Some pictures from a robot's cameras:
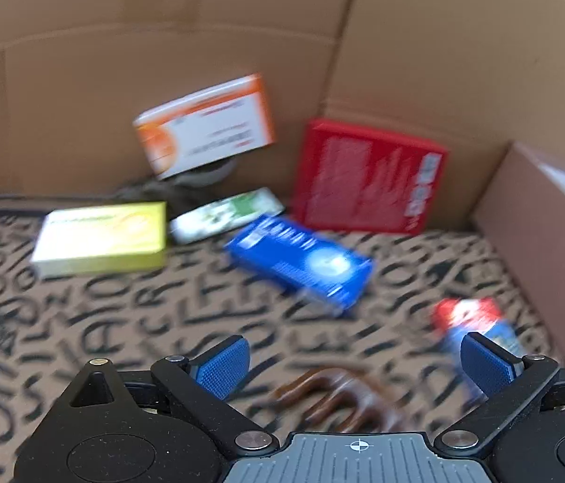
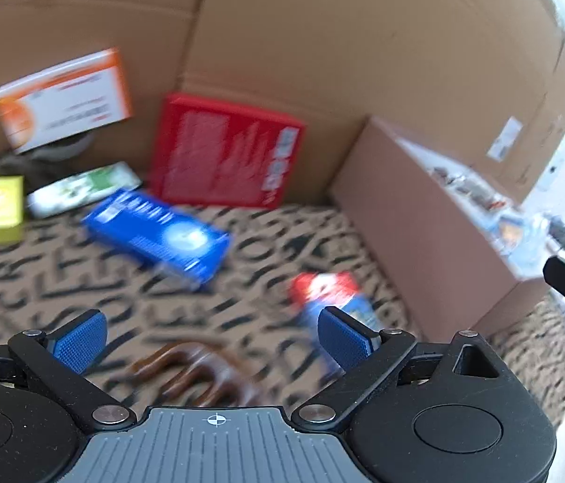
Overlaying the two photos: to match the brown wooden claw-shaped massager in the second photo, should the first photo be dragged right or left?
left

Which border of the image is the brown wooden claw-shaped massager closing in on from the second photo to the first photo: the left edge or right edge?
right edge

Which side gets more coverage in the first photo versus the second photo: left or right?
left

